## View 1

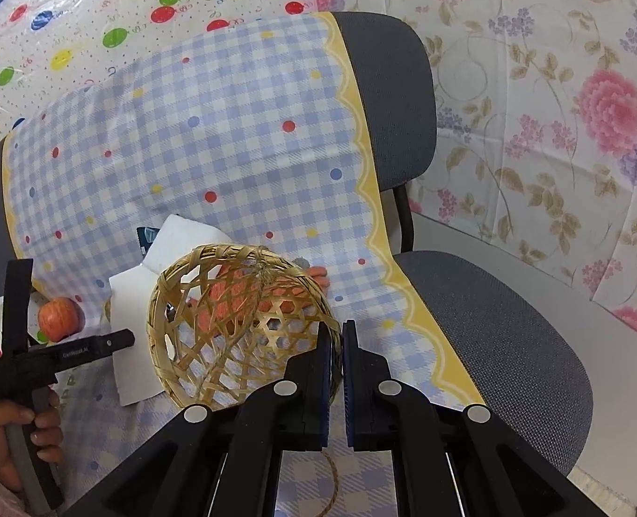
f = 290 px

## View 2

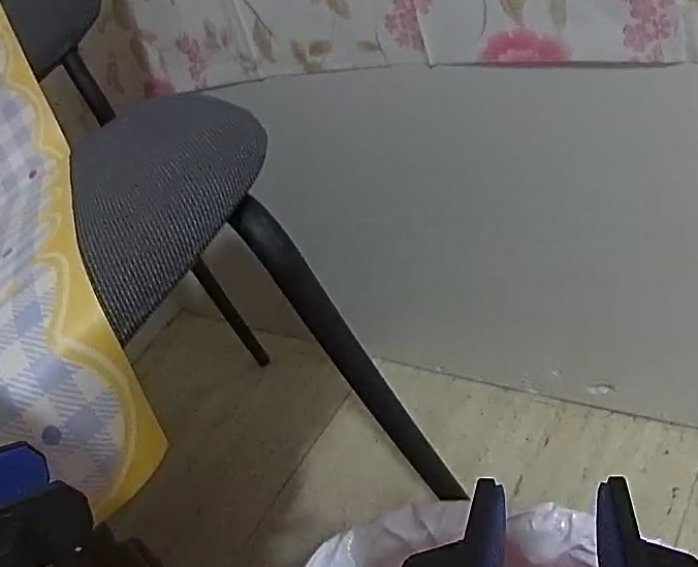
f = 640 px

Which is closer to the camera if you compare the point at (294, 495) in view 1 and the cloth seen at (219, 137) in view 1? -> point at (294, 495) in view 1
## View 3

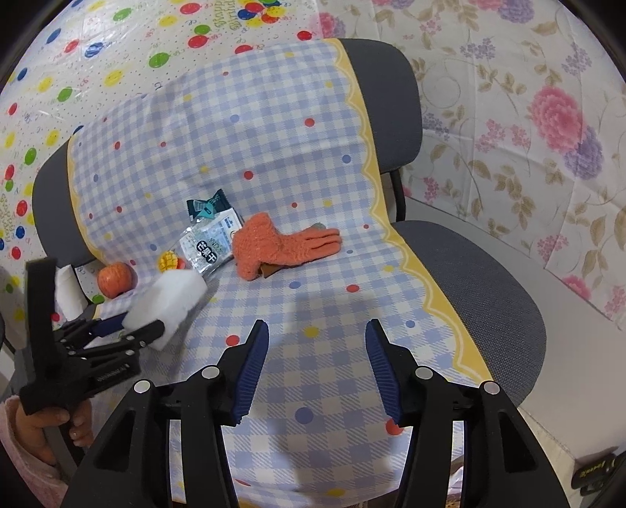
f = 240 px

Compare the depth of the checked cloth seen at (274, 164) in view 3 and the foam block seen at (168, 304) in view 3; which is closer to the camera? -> foam block
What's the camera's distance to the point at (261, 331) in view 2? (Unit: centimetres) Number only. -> 102.8
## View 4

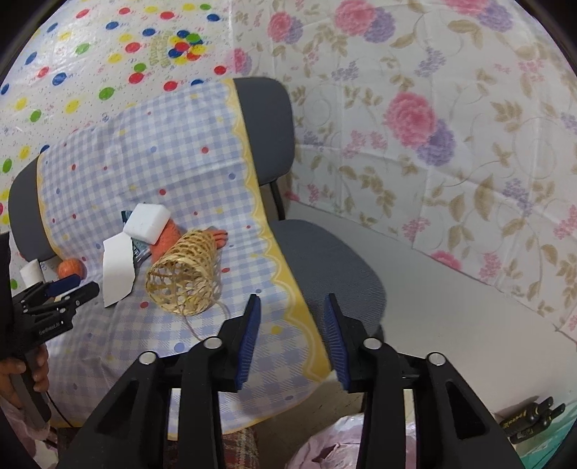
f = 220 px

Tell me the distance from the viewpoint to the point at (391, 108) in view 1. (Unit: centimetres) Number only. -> 33.2
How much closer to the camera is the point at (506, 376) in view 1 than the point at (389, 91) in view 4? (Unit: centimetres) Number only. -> 14.1
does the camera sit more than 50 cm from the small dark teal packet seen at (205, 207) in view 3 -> No.
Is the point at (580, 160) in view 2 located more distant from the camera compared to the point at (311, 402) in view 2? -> No.
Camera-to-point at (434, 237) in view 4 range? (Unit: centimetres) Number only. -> 40.4
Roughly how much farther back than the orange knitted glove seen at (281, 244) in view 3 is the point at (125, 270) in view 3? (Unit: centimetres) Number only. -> 5.1
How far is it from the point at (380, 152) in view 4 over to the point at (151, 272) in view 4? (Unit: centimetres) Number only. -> 47.5
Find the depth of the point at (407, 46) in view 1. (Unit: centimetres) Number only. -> 30.8
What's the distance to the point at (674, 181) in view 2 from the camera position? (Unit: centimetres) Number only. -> 44.8
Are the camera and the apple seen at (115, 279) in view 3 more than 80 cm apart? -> No.
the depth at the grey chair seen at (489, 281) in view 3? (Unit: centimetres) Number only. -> 24.5
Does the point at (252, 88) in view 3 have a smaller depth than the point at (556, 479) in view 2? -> Yes.
